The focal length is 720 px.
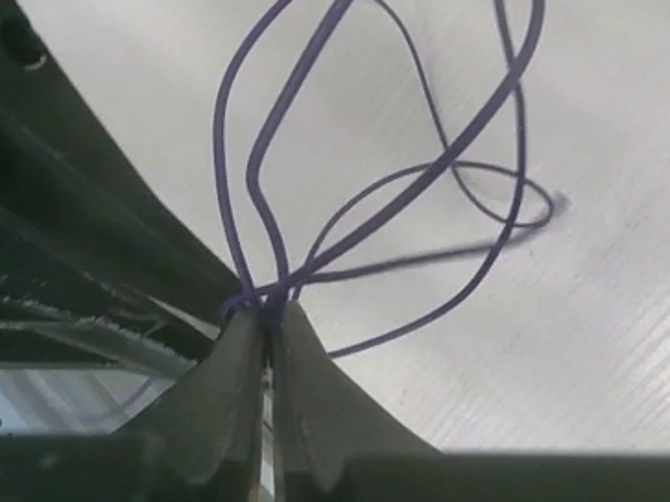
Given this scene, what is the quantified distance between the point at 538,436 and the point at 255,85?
194 mm

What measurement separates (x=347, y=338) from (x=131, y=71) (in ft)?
0.570

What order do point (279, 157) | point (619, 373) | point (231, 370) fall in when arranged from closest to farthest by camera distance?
point (231, 370) → point (619, 373) → point (279, 157)

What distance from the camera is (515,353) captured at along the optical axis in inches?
11.45

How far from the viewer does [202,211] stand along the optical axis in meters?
0.339

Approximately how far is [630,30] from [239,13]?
17.0 cm

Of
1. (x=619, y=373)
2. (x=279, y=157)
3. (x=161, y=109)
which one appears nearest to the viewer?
(x=619, y=373)

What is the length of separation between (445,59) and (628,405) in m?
0.154

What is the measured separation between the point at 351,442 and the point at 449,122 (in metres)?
0.241

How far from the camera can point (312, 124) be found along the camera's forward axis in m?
0.321

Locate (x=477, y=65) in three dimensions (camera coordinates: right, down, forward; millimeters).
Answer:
(58, -77, 299)

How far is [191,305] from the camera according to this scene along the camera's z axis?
130 mm

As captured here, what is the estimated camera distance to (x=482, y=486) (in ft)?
0.105

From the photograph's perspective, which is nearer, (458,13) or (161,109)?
(458,13)

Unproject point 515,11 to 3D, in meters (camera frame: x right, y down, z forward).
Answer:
(0.073, -0.098, 0.294)

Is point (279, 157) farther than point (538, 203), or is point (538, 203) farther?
point (279, 157)

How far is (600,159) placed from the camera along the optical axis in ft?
0.927

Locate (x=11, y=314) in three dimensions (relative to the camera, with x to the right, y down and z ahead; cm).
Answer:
(-6.5, 1.3, 13.8)

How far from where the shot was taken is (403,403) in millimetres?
305

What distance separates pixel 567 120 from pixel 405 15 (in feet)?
0.269

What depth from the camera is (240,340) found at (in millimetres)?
113

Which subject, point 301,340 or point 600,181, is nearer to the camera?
point 301,340

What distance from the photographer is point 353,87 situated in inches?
12.41
